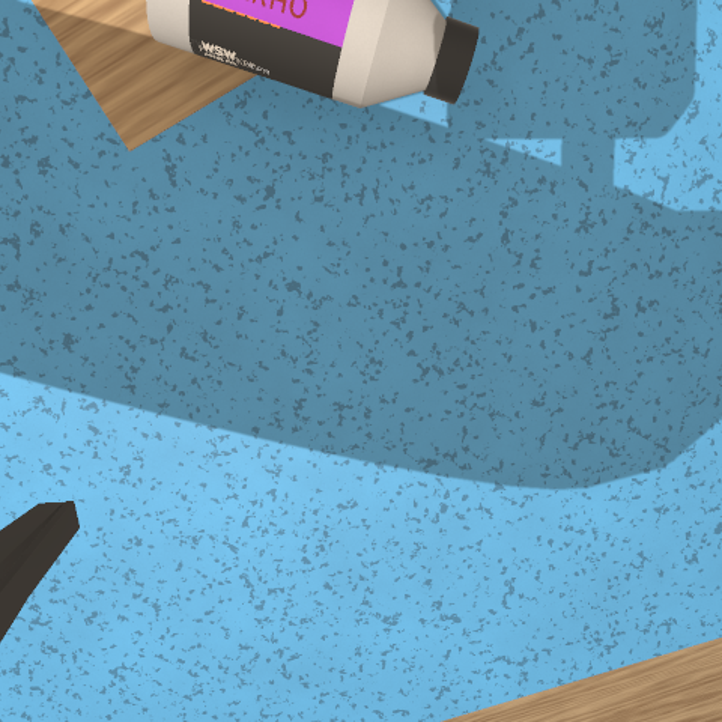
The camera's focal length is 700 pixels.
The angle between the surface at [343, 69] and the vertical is 47°.
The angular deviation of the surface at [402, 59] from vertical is 51°.
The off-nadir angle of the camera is 14°.
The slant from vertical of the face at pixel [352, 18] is 85°.
